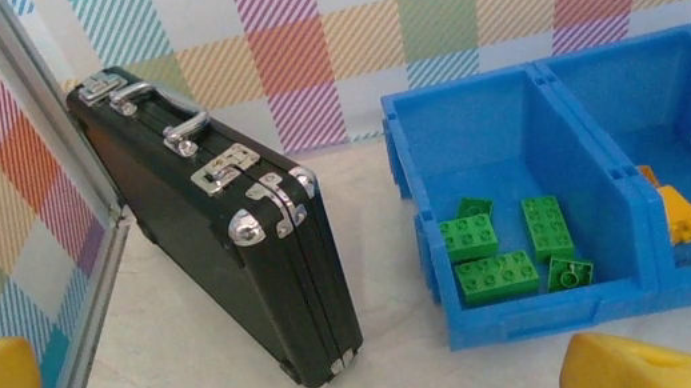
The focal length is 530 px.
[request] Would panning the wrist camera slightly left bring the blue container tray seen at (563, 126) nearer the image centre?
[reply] No.
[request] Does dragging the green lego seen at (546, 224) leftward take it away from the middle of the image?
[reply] No.
